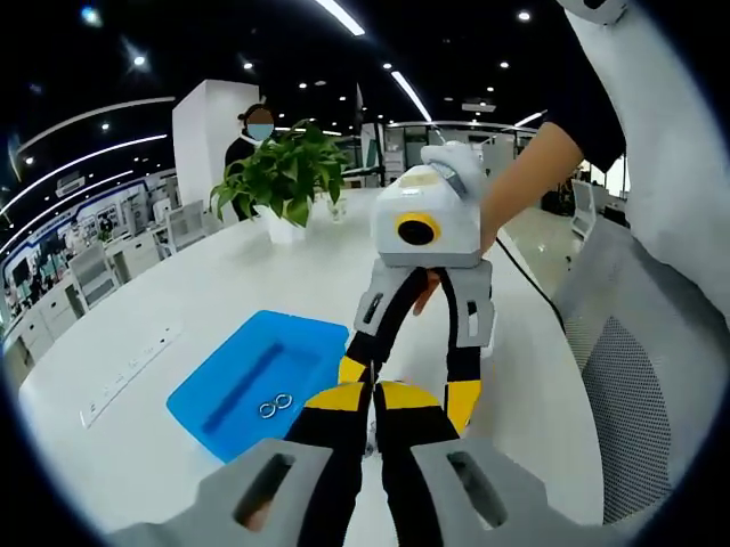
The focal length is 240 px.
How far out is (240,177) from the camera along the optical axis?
51.6cm

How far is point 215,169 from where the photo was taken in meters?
2.413

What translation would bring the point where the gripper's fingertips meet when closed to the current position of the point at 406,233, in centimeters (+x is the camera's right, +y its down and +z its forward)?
(1.9, -8.4, 3.0)

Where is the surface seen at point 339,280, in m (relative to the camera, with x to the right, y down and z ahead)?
(-0.055, 0.012, 0.433)

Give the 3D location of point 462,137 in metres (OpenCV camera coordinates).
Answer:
(2.250, -3.327, 4.867)

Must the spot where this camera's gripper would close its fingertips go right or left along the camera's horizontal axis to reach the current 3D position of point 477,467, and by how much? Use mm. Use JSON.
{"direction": "right", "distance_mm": 25}

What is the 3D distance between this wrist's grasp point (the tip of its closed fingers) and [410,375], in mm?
131

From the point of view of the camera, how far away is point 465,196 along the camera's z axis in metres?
0.143

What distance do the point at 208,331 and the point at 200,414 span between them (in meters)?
0.178

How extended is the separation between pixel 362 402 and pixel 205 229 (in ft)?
9.185

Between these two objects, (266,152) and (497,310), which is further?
(266,152)

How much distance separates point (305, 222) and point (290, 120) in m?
5.231

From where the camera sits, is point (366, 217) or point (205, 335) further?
point (366, 217)

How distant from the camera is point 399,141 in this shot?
202.37 inches

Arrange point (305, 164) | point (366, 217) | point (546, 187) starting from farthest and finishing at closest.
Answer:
point (366, 217) > point (305, 164) > point (546, 187)

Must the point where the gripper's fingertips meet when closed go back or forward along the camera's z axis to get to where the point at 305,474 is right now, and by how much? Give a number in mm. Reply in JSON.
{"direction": "back", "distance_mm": 72}

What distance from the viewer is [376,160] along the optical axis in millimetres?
1856

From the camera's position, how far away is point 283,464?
0.049m

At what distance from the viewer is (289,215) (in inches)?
22.00

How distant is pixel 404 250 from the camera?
0.161 meters

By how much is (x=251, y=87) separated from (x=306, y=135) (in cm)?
355.6

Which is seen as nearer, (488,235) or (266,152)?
(488,235)

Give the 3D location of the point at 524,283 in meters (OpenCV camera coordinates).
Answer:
(0.274, 0.016, 0.365)

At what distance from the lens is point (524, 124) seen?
167.86 inches

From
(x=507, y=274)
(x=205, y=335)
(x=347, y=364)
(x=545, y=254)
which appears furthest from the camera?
(x=545, y=254)

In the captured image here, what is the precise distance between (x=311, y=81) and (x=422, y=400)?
4704mm
